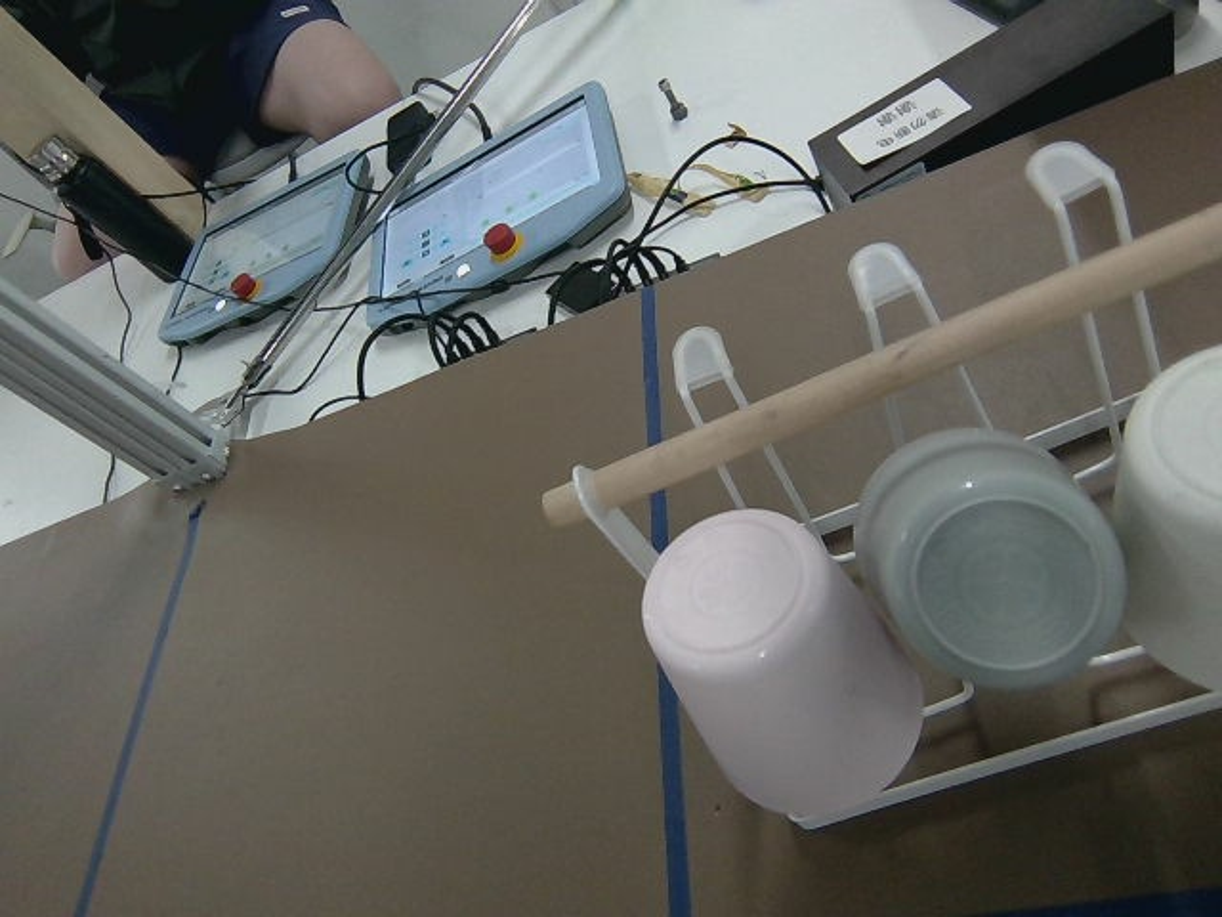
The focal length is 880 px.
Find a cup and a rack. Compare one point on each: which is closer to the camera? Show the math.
Cup: pixel (795, 686), depth ≈ 24.2 cm
Rack: pixel (1066, 172), depth ≈ 28.3 cm
Compare the depths: 24.2 < 28.3
Closer to the camera: cup
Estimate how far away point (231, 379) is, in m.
1.021
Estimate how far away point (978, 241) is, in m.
0.483
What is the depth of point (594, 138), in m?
0.866
